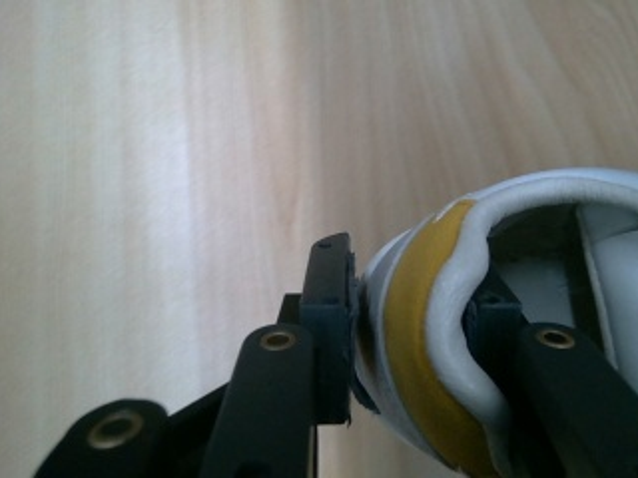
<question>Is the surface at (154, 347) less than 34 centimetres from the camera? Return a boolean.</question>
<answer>true</answer>
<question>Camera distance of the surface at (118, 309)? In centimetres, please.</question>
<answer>17.5 centimetres</answer>
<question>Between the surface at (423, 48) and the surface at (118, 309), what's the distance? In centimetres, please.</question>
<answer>16.9 centimetres</answer>
